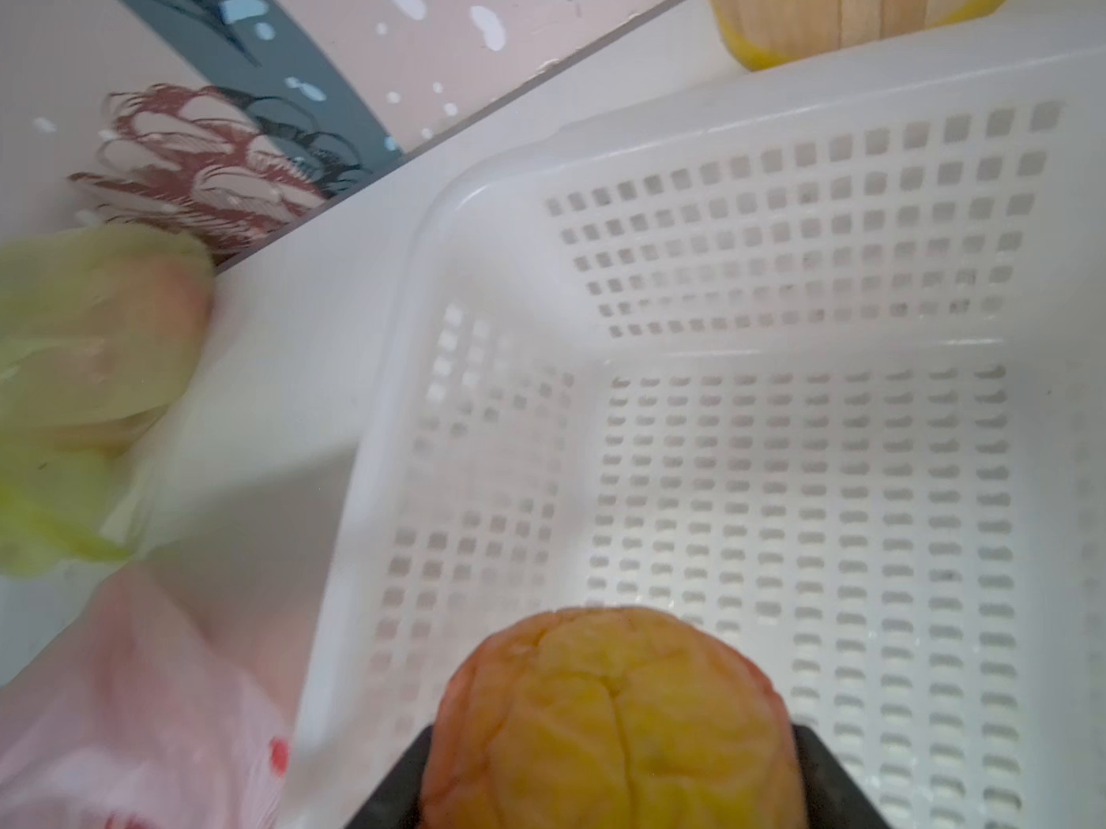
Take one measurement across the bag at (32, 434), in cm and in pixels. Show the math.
Physical span: about 24.6 cm
Edge pixels: (32, 239), (32, 574)
Span in pixels = 574 - 239 = 335 px
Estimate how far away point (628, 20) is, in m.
0.37
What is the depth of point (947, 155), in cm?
16.9
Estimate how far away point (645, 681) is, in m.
0.08
